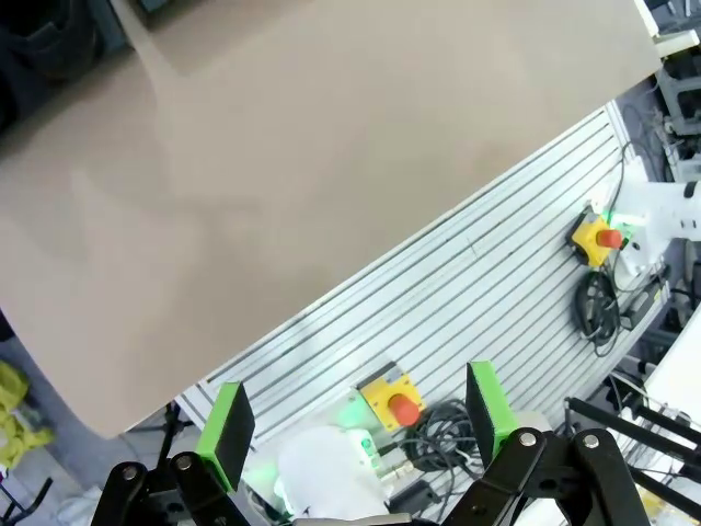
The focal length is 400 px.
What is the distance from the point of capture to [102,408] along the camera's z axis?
0.38 metres

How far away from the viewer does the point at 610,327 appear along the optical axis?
73.9 cm

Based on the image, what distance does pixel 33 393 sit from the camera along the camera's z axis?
1090 mm

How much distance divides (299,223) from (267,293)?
83 mm

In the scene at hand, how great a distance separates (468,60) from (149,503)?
21.32 inches

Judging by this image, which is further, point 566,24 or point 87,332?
point 566,24

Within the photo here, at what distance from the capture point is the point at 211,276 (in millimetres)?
405

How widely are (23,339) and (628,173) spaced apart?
1113 mm

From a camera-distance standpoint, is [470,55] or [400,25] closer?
[400,25]

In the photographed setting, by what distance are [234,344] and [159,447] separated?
3.837ft

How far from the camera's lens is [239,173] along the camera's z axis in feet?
1.31

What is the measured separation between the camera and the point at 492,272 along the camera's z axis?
0.67 m

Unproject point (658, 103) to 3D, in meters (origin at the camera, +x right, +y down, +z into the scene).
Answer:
(1.848, -1.007, 1.764)

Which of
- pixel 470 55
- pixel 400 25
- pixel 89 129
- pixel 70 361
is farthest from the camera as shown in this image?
pixel 470 55

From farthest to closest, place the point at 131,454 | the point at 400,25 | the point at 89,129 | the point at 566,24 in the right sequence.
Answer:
the point at 131,454 > the point at 566,24 > the point at 400,25 > the point at 89,129

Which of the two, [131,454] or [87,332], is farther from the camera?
[131,454]

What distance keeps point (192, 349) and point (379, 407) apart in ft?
0.97

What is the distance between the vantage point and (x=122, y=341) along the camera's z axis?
38.3 cm

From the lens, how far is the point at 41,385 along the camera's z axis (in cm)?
109.8

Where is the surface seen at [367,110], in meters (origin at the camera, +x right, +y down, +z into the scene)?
(0.014, -0.181, 0.430)

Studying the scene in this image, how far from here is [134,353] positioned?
38.9 cm

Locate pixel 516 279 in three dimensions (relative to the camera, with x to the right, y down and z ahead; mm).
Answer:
(294, 20, 688)

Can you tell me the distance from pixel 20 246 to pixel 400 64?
1.615 feet
